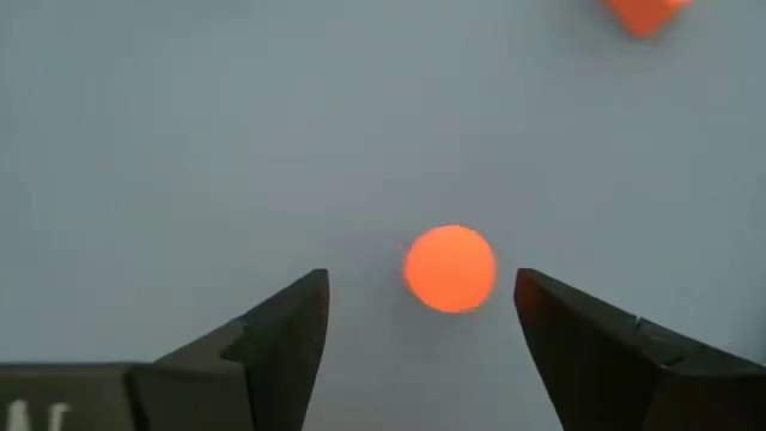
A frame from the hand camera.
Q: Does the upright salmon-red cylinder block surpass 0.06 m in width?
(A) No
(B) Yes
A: A
